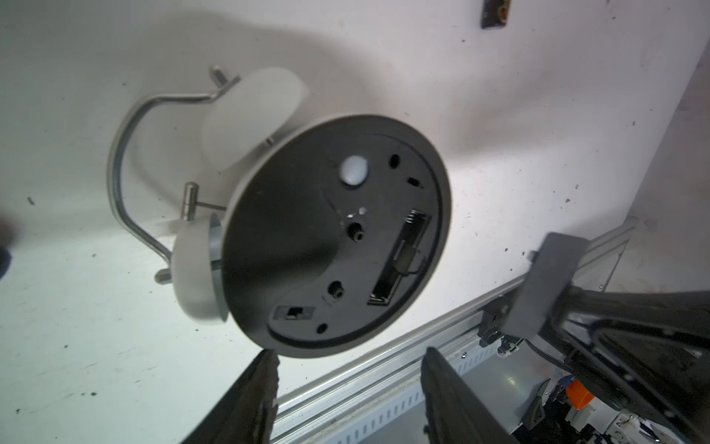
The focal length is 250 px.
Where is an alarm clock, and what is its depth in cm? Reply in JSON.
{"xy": [334, 238], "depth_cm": 11.2}
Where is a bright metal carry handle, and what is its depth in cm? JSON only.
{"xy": [115, 161], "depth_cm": 11.0}
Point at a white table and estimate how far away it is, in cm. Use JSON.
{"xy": [538, 154], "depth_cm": 25.1}
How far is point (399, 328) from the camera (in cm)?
25.6
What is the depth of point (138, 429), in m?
0.17
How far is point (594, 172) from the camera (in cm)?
32.3
